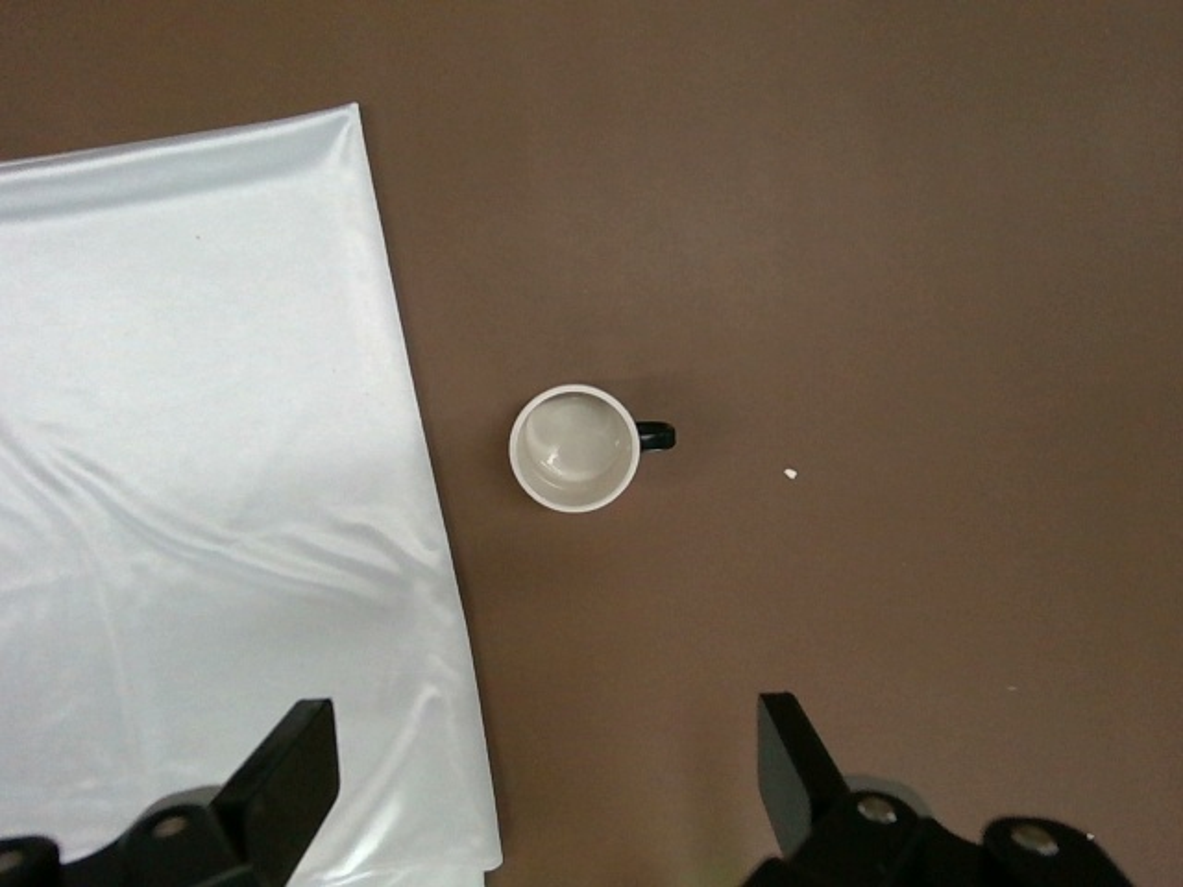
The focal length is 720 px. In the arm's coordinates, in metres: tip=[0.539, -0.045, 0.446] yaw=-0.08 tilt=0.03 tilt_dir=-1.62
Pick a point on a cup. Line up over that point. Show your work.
Cup: pixel (577, 444)
Spot straight below the gripper: (577, 440)
Gap right in the image ≈ -0.001 m
Gap up in the image ≈ -0.004 m
Image right, in the arm's axes = (cos(yaw), sin(yaw)) = (cos(-0.08), sin(-0.08)) = (0.997, -0.080)
Image up, in the arm's axes = (-sin(yaw), cos(yaw)) = (0.080, 0.997)
Move = gap right × image right + gap up × image up = -0.001 × (0.997, -0.080) + (-0.004) × (0.080, 0.997) = (-0.001, -0.004) m
Target = tip + move = (0.539, -0.045) + (-0.001, -0.004) = (0.538, -0.049) m
Distance to move = √((-0.001)² + (-0.004)²) = 0.004 m
Lined up to begin with (within 0.02 m)? 0.004 < 0.02, so yes
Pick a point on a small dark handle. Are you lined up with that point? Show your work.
Small dark handle: pixel (658, 435)
Spot straight below the gripper: (577, 440)
Gap right in the image ≈ 0.063 m
Gap up in the image ≈ 0.010 m
Image right, in the arm's axes = (cos(yaw), sin(yaw)) = (cos(-0.08), sin(-0.08)) = (0.997, -0.080)
Image up, in the arm's axes = (-sin(yaw), cos(yaw)) = (0.080, 0.997)
Move = gap right × image right + gap up × image up = 0.063 × (0.997, -0.080) + 0.010 × (0.080, 0.997) = (0.064, 0.005) m
Target = tip + move = (0.539, -0.045) + (0.064, 0.005) = (0.603, -0.040) m
Distance to move = √(0.064² + 0.005²) = 0.064 m
Lined up (within 0.02 m)? 0.064 ≥ 0.02, so no
